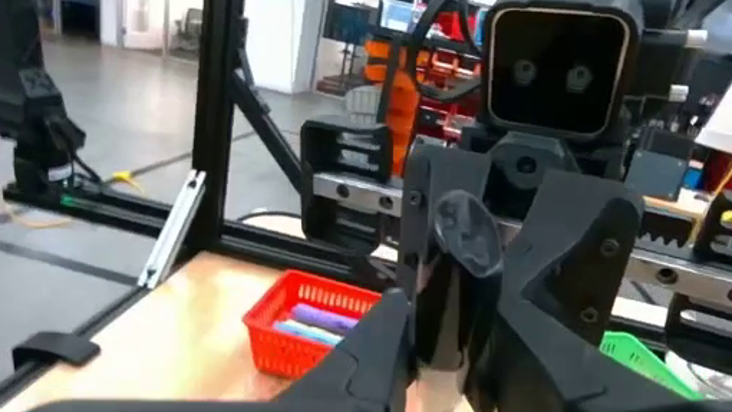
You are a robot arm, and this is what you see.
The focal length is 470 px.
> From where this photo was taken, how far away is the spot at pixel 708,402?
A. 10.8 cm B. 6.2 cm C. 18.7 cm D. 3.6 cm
D
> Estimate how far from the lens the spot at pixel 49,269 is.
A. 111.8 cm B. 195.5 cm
B
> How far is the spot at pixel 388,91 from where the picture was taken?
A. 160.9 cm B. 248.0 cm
B
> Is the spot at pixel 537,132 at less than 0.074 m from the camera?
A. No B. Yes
A
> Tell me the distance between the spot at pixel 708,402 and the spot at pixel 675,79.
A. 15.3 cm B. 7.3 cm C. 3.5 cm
A
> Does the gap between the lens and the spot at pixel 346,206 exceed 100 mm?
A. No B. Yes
B
